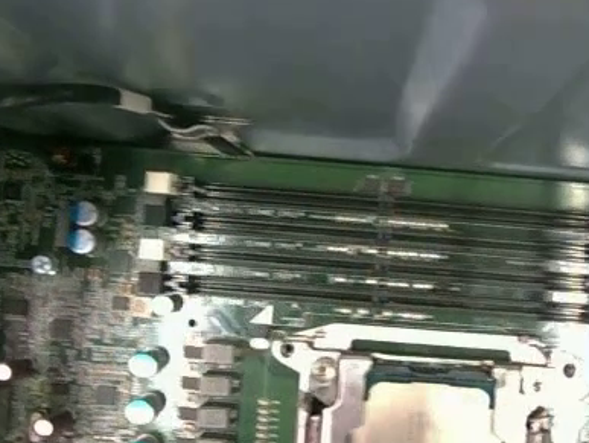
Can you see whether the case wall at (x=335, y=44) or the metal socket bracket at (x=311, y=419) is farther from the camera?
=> the metal socket bracket
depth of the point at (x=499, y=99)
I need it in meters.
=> around 0.127 meters
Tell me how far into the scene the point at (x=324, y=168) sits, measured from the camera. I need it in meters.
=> around 0.204 meters
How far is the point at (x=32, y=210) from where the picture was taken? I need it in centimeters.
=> around 21.3 centimeters
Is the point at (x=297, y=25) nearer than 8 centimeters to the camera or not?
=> no
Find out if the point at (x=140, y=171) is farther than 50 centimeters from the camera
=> no
